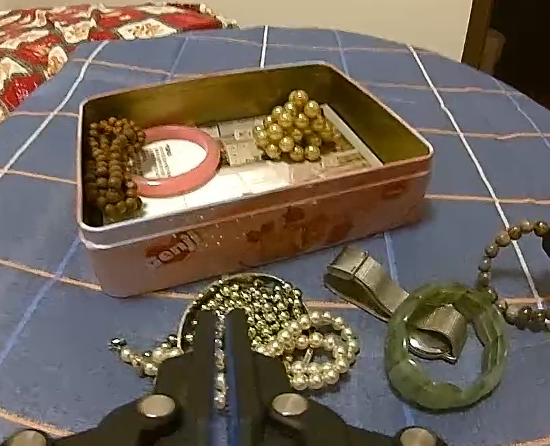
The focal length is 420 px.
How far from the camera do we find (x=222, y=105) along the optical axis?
12.75 inches

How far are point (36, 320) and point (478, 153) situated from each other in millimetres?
343

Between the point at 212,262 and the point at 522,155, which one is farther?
the point at 522,155

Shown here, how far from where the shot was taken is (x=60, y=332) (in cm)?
17.6

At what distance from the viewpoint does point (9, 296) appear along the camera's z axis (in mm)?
186

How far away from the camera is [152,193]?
263mm

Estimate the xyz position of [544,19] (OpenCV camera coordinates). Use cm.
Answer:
(139.6, -98.2, 156.9)

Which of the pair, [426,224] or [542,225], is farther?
[426,224]

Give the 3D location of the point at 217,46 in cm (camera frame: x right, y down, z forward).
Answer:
(-6.3, -20.8, 45.3)

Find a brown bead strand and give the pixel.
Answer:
(110, 168)

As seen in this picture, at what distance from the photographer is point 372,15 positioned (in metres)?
1.316

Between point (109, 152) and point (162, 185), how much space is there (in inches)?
1.62

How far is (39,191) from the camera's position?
259mm

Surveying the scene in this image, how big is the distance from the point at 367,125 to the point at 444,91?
0.170m

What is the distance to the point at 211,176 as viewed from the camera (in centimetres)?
28.0

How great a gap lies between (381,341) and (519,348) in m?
0.078

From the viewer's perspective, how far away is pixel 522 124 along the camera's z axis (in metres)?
0.355

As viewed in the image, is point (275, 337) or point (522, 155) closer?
point (275, 337)

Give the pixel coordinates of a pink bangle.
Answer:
(176,165)
